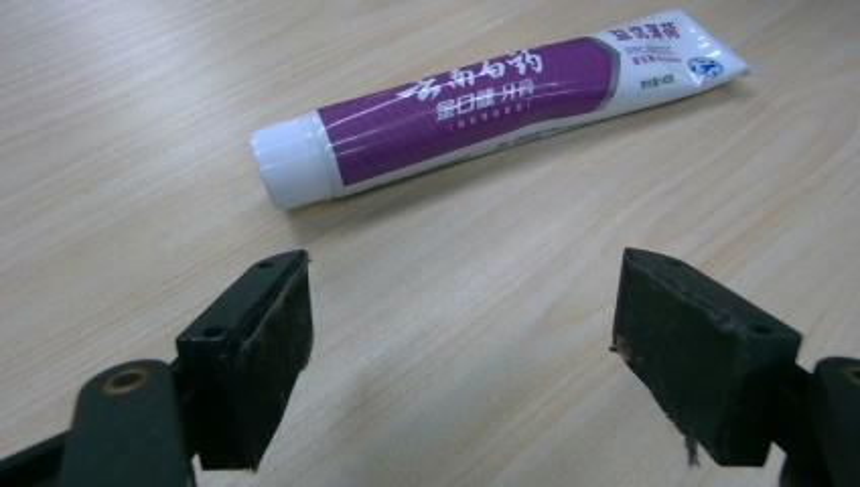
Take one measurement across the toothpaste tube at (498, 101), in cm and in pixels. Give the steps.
Physical size ~ 3.0 cm
Opposite edges: (487, 62), (511, 145)
Size in the image = sqrt((511 - 487)**2 + (145 - 62)**2) = 86 px
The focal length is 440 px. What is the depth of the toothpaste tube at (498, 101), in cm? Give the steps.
Depth = focal length * physical size / size in the image = 440 * 3.0 / 86 = 15.3 cm
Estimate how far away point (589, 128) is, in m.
0.177
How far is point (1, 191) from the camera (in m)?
0.165
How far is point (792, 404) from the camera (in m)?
0.062
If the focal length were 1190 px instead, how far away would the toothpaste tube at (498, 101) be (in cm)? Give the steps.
Depth = focal length * physical size / size in the image = 1190 * 3.0 / 86 = 41.5 cm
